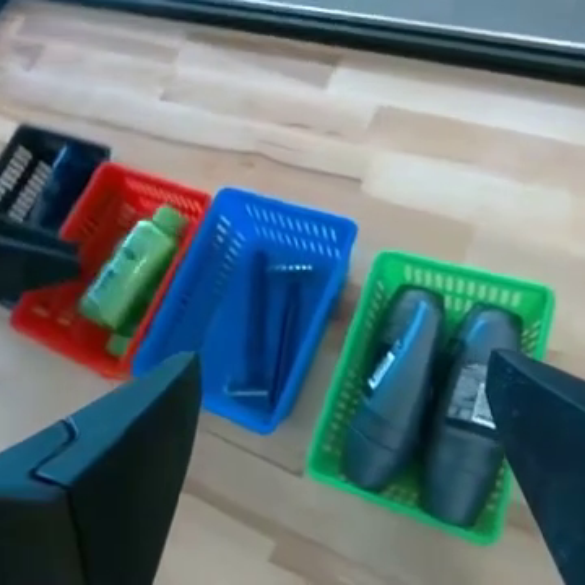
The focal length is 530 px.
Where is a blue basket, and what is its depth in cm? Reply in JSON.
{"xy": [275, 244], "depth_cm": 42.9}
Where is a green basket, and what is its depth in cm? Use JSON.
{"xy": [342, 405], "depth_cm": 33.7}
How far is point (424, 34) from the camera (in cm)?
45.3
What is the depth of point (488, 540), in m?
0.279
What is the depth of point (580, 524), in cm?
7.8
